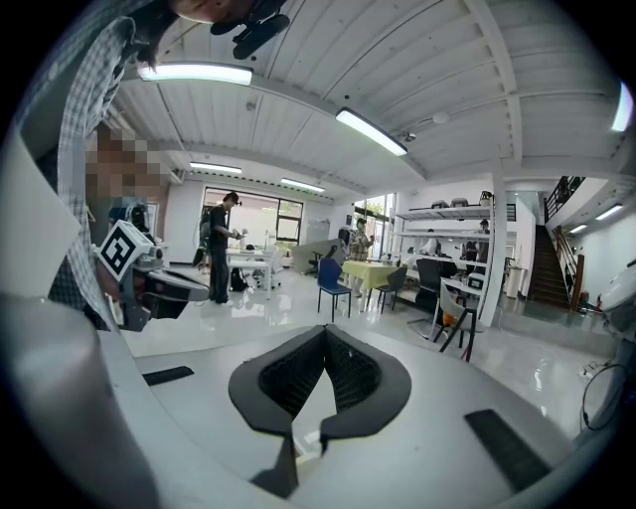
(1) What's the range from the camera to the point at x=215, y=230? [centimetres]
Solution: 172.8 centimetres
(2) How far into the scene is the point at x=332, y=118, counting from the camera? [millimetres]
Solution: 1723 millimetres
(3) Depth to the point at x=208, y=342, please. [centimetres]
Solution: 112.1 centimetres
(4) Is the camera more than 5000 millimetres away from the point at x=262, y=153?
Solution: no
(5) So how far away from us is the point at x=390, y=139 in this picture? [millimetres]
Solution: 1597 millimetres
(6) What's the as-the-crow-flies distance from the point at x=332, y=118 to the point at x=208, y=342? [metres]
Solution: 3.124 metres
